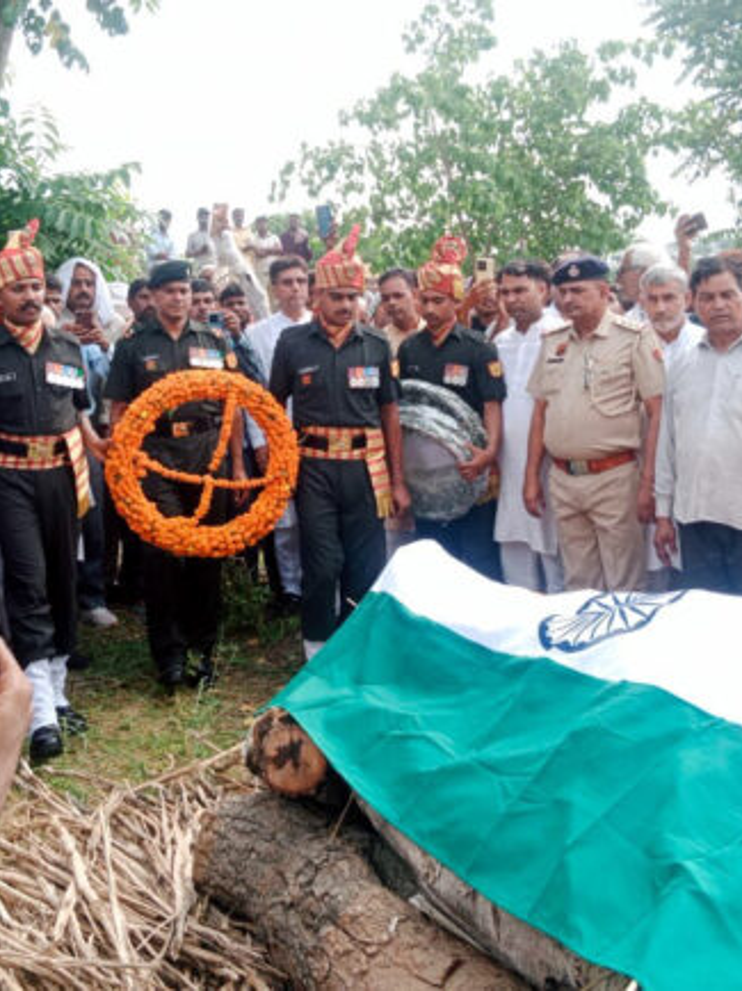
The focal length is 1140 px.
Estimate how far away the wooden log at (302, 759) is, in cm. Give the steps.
Edge pixels: (260, 715), (337, 808)
True size: about 33.9 cm
Apparent size = sqrt((337 - 260)^2 + (808 - 715)^2) = 121 px
Distance = focal length * true size / apparent size = 1140 * 33.9 / 121 = 319.4 cm
